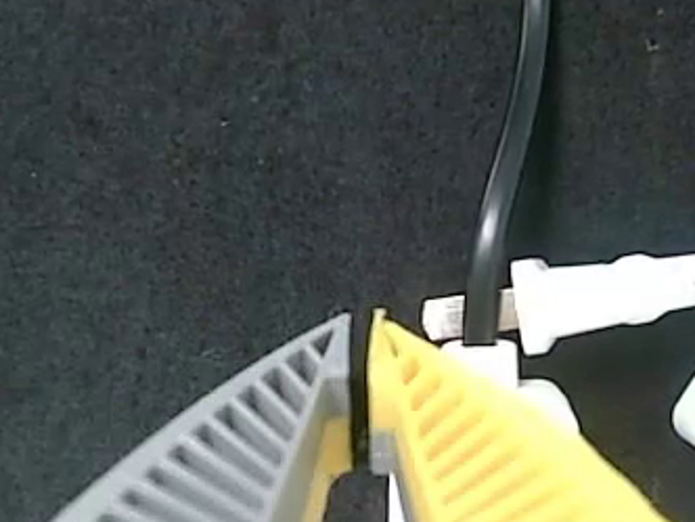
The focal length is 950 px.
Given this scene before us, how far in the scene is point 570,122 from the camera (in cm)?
15.9

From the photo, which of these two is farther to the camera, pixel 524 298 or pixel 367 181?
pixel 367 181

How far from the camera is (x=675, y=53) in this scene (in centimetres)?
15.7

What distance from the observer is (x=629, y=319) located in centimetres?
14.1

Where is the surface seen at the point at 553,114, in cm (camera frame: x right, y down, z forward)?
(3.5, -2.5, 15.9)

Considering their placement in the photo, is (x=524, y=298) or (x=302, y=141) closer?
(x=524, y=298)

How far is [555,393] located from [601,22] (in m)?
0.063

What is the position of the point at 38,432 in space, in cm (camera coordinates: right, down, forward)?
(-5.2, 2.9, 16.7)

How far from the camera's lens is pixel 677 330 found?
0.157 meters

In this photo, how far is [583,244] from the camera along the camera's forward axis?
158 millimetres

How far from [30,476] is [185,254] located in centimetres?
4.5

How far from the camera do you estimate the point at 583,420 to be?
15.8 cm

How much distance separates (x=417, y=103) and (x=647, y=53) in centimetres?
4.0

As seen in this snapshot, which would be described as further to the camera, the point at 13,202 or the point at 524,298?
the point at 13,202

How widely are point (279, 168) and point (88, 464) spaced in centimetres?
5.9

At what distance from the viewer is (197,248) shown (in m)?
0.164

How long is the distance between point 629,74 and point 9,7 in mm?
108

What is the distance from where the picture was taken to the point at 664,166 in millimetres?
157

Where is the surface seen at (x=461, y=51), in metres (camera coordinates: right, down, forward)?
(0.019, -0.036, 0.160)

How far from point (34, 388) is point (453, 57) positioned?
9.0 centimetres

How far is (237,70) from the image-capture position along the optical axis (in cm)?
16.4
